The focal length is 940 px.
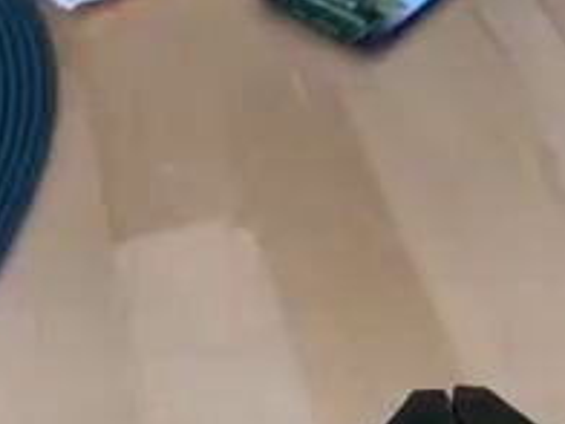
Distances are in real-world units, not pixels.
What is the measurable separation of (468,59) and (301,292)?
12.7 centimetres

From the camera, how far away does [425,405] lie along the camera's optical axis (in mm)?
98

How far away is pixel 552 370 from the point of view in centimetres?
27.2

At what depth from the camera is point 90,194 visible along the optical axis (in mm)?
339

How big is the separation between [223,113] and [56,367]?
11.8 cm

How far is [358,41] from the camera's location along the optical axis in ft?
1.234

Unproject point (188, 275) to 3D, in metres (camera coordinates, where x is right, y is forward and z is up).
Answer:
(-0.030, 0.310, -0.021)

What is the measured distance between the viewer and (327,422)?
26.9cm

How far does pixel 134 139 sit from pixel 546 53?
0.162 m

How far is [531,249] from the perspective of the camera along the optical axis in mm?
301

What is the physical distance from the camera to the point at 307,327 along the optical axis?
0.956 ft

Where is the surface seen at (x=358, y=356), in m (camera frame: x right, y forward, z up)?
(0.024, 0.282, -0.044)

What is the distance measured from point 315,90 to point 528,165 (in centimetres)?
8.8

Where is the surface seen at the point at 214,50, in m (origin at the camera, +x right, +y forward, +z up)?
(-0.026, 0.384, 0.064)

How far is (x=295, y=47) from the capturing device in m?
0.380

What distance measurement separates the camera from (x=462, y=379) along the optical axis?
0.273 m

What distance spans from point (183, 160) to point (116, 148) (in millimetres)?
27
